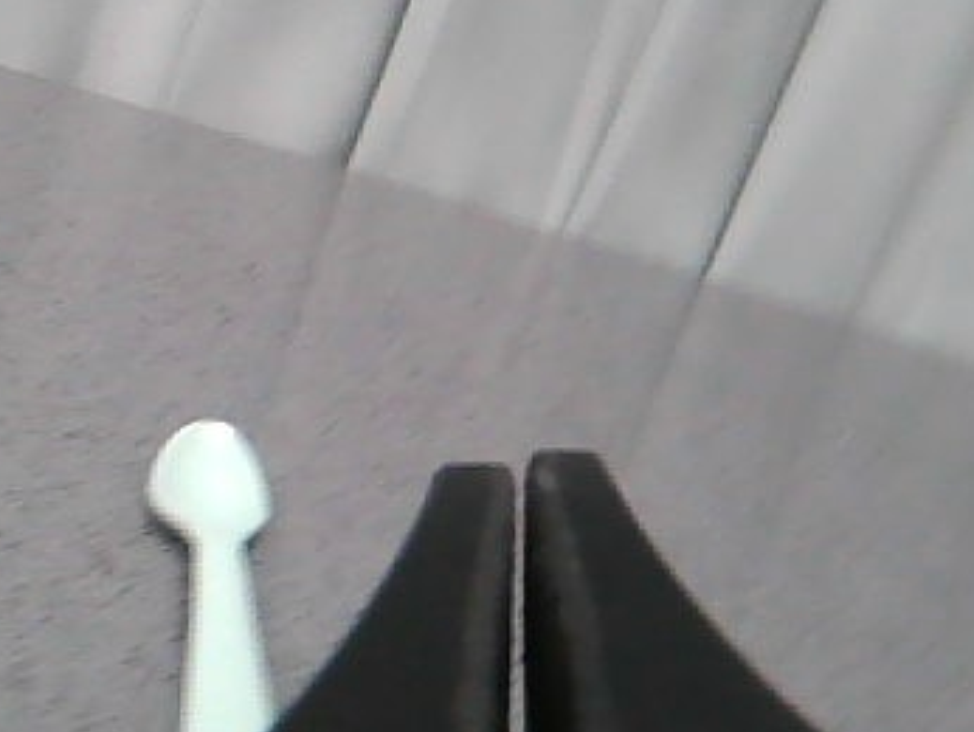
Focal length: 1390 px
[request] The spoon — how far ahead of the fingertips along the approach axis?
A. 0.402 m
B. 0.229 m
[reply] B
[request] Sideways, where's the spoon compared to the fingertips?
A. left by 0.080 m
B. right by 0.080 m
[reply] A
